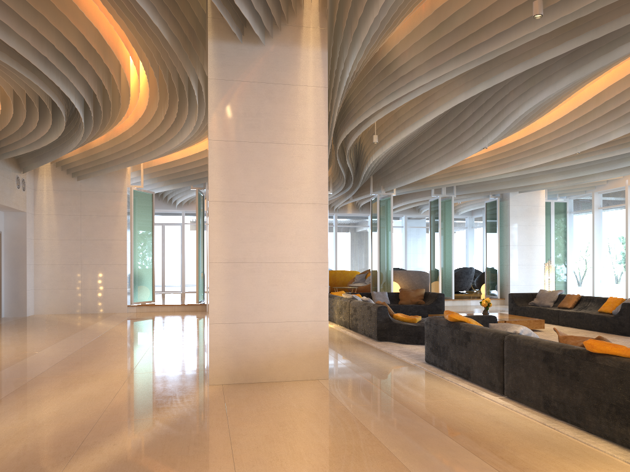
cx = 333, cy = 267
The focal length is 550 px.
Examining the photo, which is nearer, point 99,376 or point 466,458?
point 466,458

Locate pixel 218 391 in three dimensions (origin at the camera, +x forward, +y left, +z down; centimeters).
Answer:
(529, 112, 120)

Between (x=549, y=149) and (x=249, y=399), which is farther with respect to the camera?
(x=549, y=149)

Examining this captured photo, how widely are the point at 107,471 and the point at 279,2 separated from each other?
467 cm

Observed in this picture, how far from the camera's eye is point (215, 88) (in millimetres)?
5569

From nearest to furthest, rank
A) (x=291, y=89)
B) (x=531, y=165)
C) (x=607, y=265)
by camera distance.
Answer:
(x=291, y=89), (x=531, y=165), (x=607, y=265)

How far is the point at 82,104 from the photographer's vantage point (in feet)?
28.0

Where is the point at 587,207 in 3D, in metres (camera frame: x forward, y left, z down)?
(17.44, -8.12, -1.92)

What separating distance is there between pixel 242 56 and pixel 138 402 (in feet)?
11.7

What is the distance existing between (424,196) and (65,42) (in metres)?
13.6

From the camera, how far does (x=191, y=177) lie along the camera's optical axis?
14.8 meters

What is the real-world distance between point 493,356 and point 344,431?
184 centimetres

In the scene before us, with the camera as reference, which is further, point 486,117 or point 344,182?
point 344,182

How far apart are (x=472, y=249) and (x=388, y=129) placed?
15841 millimetres

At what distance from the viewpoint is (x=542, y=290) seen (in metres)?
12.6

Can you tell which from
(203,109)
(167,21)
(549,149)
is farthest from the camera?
(549,149)

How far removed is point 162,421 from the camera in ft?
13.9

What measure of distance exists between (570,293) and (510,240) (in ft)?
10.4

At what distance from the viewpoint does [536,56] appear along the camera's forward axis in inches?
245

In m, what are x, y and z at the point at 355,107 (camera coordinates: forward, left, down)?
(8.68, -0.35, -2.54)

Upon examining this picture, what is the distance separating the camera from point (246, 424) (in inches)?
163

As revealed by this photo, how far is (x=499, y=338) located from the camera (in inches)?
197

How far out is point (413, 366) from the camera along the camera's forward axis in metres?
6.57
